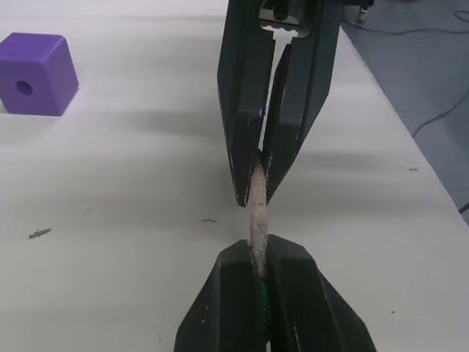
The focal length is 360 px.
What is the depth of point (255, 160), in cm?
10.9
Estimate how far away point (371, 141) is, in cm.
17.4
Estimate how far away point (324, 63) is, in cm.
10.7
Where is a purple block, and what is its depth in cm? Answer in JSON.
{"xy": [31, 73], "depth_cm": 16.4}
